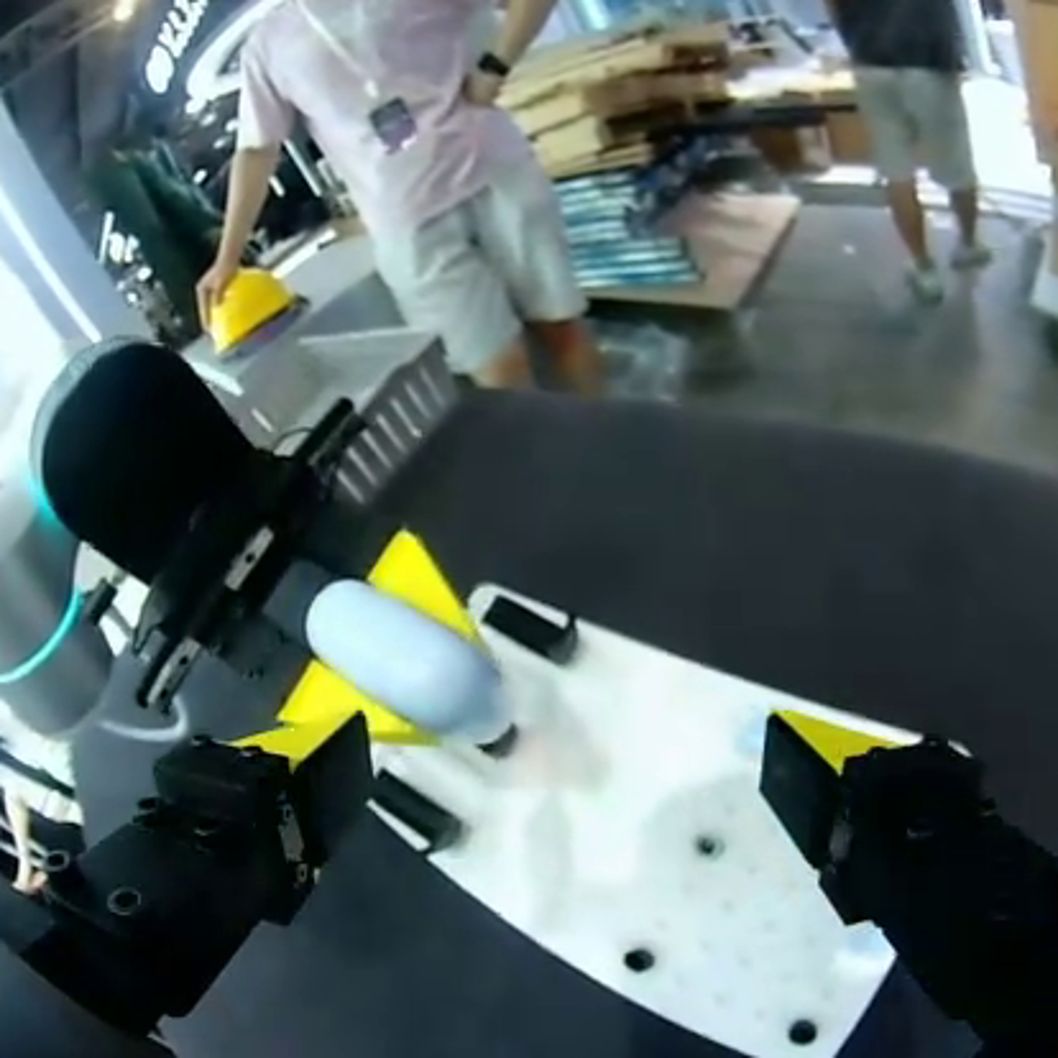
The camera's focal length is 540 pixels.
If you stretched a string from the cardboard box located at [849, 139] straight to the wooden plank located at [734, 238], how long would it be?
118.1 cm.
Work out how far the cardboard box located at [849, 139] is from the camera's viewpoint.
199.4 cm.
